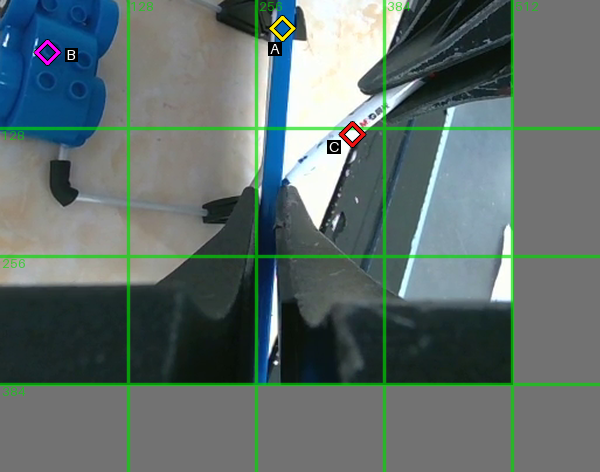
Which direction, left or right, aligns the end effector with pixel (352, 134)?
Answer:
right
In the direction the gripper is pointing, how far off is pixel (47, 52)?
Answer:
105 millimeters
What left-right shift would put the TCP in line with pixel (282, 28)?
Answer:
right: 4 millimeters
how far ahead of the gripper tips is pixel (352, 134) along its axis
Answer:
57 millimeters
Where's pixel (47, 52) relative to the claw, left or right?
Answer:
left
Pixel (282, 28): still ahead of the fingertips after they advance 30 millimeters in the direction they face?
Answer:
yes
